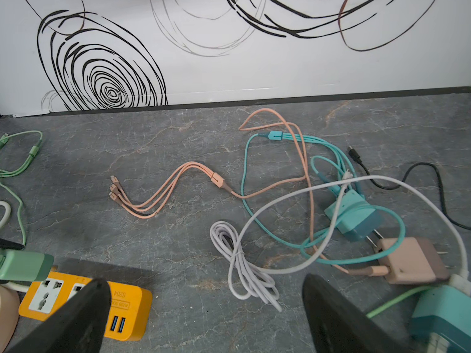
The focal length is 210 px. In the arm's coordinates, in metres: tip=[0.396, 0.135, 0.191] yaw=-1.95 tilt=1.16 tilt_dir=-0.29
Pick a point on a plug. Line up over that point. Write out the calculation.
Plug: pixel (447, 314)
Going straight down, the gripper lands at: (236, 321)
Offset right in the image ≈ 0.183 m
Offset up in the image ≈ -0.003 m
Image right, in the arm's axes = (cos(yaw), sin(yaw)) = (cos(-1.95), sin(-1.95)) = (-0.370, -0.929)
Image up, in the arm's axes = (-sin(yaw), cos(yaw)) = (0.929, -0.370)
Move = offset right * image right + offset up * image up = 0.183 * (-0.370, -0.929) + (-0.003) * (0.929, -0.370) = (-0.070, -0.169) m
Goal = tip + move = (0.396, 0.135) + (-0.070, -0.169) = (0.326, -0.034) m
Length of the move = sqrt((-0.070)^2 + (-0.169)^2) = 0.183 m
Lined up before moving (within 0.02 m)? 0.183 >= 0.02, so no
